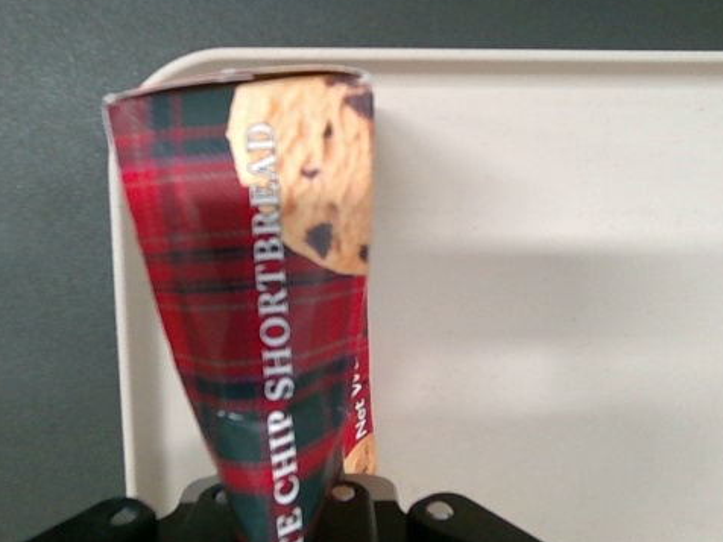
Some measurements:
I want to know how far the tray at (605, 336) is from the camera. -> I'd say 19.1 cm.
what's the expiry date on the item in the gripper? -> Can't tell, no expiry date is visible in this view.
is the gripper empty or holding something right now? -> holding something
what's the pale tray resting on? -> a dark grey surface
